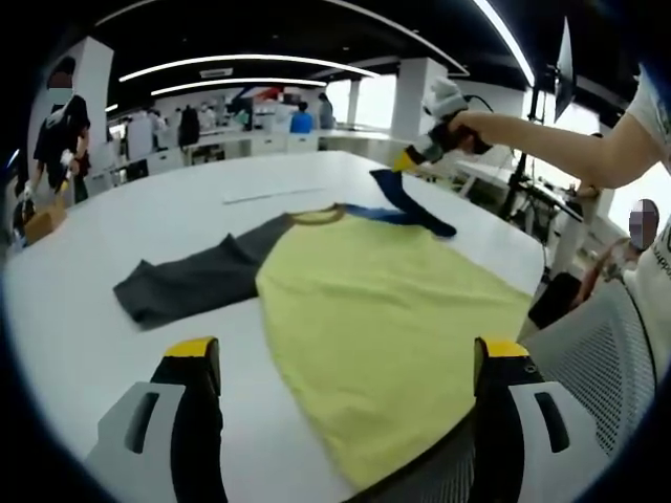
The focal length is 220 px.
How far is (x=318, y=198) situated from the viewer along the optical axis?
0.543 m

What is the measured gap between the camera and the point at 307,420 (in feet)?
0.464

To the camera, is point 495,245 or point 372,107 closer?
point 495,245

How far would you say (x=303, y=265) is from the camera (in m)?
0.307

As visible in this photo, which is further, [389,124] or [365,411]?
[389,124]

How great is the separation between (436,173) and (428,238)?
3.670 metres

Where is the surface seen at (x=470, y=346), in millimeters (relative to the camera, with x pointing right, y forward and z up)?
(145, 211, -113)

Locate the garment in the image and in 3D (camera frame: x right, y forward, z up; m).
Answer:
(377,314), at (0.039, 0.249, -0.076)

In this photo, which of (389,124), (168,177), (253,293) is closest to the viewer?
(253,293)

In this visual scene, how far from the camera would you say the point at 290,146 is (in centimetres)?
222.9

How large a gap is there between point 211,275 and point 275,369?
0.161 m

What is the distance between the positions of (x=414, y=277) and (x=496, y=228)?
0.393 m

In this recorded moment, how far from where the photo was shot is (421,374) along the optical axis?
0.184m

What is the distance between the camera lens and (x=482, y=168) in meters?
1.953

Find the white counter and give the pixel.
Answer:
(126, 231)

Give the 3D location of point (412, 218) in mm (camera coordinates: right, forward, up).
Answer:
(139, 440, 63)

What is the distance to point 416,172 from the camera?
3.334m

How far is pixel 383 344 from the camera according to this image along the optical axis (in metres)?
0.214

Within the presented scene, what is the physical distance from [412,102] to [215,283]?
4.486 metres
